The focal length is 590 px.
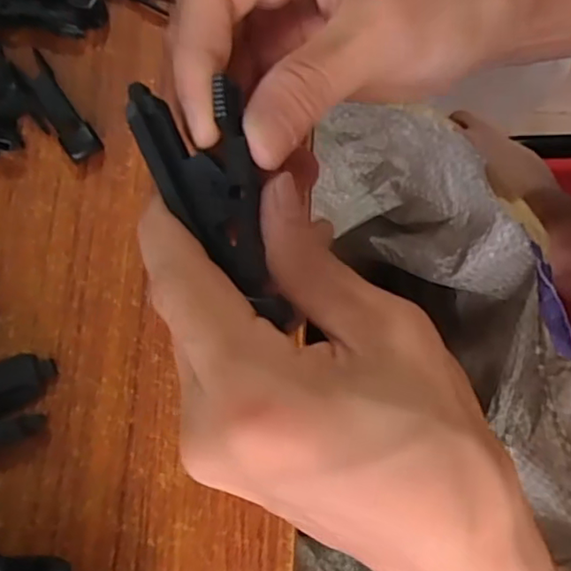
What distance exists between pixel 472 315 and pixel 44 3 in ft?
0.989

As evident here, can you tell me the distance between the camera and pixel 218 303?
0.135m

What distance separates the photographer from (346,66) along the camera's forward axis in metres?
0.159

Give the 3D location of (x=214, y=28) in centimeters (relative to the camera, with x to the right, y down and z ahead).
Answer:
(-1.9, -6.8, 15.5)

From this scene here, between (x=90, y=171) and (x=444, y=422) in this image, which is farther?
(x=90, y=171)

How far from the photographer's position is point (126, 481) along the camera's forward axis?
8.54 inches

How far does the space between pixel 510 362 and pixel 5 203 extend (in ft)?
0.779

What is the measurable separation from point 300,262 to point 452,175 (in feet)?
0.702

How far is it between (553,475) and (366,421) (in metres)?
0.159

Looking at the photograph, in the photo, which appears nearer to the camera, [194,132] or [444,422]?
[444,422]

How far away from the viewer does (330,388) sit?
12.6cm

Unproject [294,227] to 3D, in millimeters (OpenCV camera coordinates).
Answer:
(2, -15, 156)

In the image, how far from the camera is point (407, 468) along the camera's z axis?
12.8 centimetres

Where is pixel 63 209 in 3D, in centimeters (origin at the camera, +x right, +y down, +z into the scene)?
(-9.0, -3.1, 23.8)

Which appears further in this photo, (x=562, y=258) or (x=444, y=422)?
(x=562, y=258)

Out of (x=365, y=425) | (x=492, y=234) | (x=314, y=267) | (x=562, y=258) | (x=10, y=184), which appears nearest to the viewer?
(x=365, y=425)

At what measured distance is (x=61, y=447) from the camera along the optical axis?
0.716ft

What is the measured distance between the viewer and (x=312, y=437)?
4.82 inches

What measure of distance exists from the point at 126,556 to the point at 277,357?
0.427ft

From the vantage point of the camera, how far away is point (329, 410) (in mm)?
124

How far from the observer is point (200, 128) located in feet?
0.510

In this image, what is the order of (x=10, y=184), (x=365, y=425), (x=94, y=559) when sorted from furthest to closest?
(x=10, y=184) → (x=94, y=559) → (x=365, y=425)
